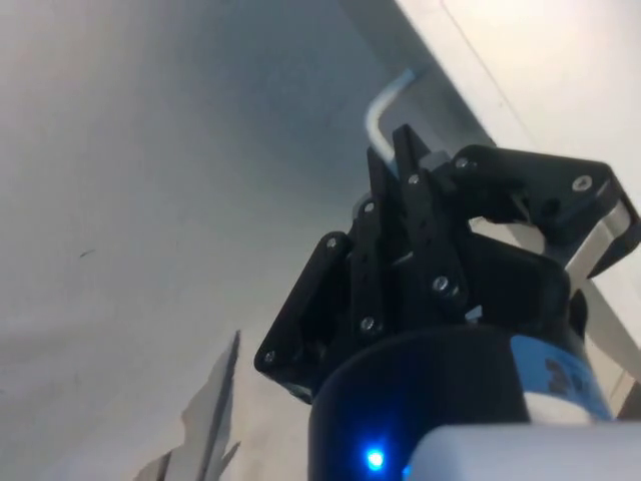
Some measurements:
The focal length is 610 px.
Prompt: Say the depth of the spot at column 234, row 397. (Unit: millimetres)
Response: 596

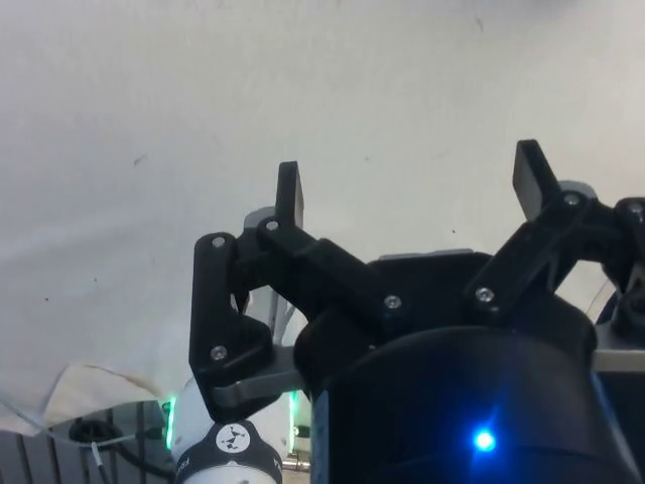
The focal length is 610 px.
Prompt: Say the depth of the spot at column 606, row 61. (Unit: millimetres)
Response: 588

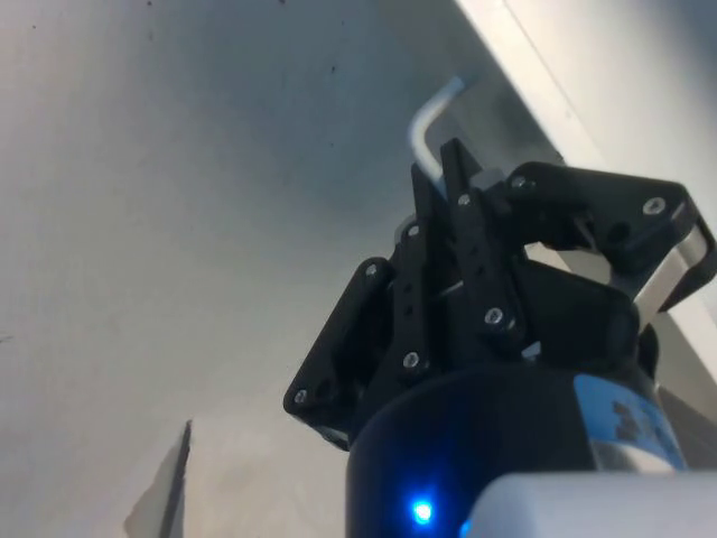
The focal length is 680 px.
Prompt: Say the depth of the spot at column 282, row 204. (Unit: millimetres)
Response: 528

